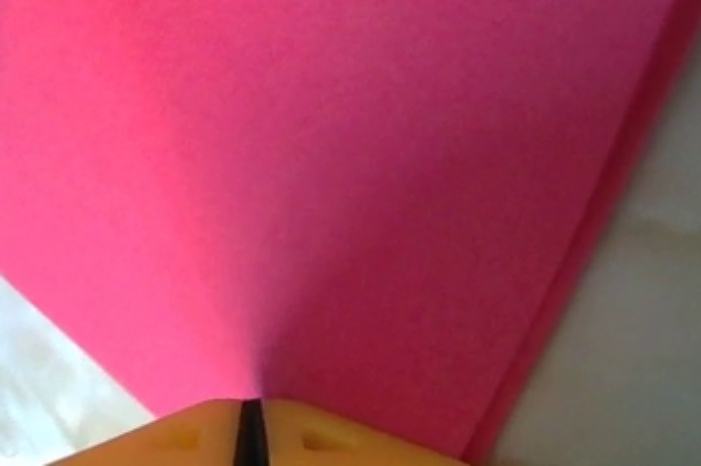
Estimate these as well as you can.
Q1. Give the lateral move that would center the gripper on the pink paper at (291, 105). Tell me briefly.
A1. About 4 mm to the right.

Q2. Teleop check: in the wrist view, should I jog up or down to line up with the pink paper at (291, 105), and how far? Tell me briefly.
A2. Just 42 mm up.

